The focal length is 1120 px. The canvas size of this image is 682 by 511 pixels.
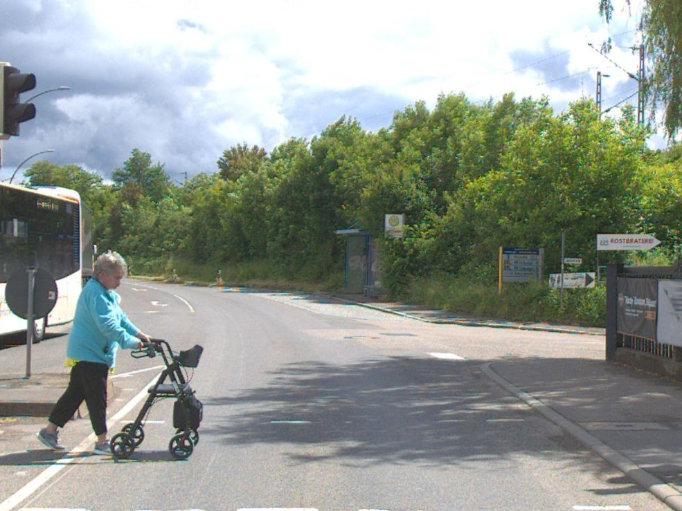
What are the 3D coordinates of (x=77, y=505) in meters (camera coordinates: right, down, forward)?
(-1.64, 1.49, 7.05)

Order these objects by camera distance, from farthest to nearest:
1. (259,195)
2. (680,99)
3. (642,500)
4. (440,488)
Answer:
(259,195) > (680,99) > (440,488) > (642,500)

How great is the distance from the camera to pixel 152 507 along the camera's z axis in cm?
708

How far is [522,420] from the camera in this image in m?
10.8

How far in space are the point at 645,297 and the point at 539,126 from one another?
2032cm

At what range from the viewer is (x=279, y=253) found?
71.8 meters

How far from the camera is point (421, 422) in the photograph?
1077cm

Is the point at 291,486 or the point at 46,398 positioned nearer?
the point at 291,486

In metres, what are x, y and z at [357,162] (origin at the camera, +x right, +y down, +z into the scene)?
(0.85, -4.40, 55.47)

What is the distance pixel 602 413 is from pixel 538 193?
26.7m

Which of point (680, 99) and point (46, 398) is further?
point (680, 99)

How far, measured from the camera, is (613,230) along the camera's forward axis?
117 ft

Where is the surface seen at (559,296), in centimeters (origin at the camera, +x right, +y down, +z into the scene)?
(664, 121, 3375)

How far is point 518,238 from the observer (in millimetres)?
37131

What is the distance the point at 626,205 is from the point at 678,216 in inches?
101

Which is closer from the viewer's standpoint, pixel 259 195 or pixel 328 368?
pixel 328 368

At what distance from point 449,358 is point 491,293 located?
17772 mm

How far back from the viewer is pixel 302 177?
63.5 m

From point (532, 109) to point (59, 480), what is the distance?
3518cm

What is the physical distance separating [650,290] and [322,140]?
4925 centimetres

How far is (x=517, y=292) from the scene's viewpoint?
115 ft

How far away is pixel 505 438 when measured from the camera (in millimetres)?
9691

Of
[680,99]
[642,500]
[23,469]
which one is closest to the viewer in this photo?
[642,500]
